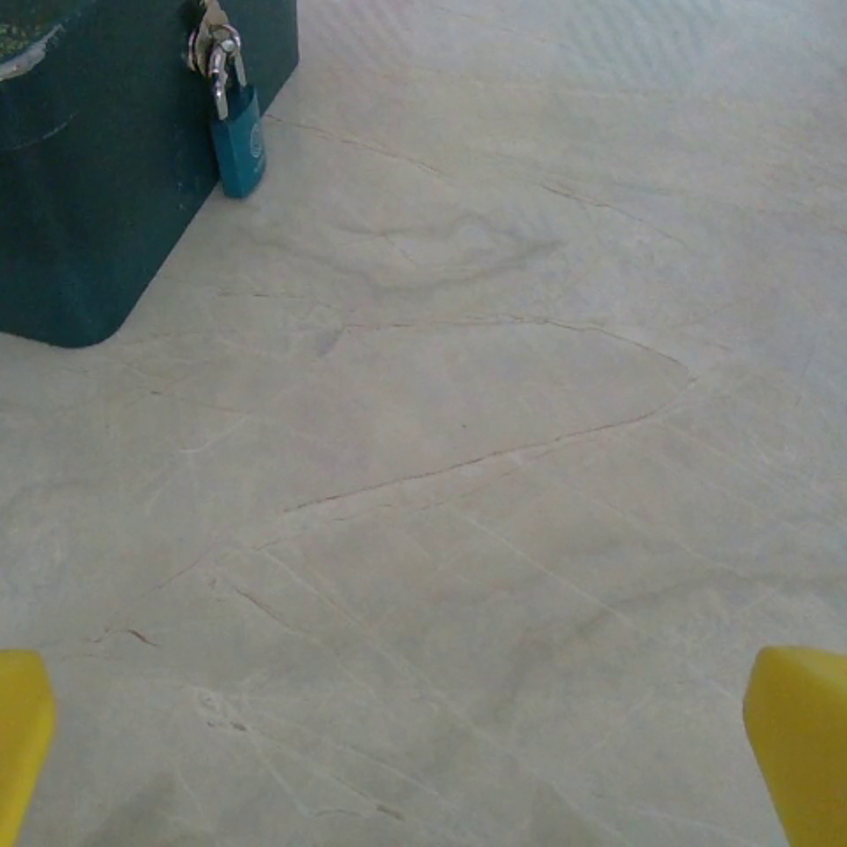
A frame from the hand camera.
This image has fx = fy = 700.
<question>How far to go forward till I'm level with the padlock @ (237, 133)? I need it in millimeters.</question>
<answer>155 millimeters along the approach axis.</answer>
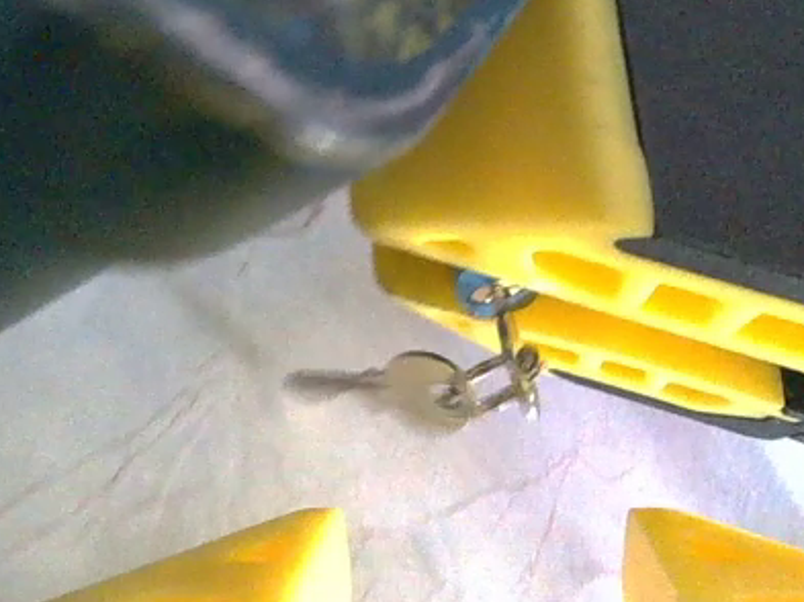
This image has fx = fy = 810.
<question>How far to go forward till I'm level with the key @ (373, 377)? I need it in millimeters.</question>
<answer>51 millimeters along the approach axis.</answer>
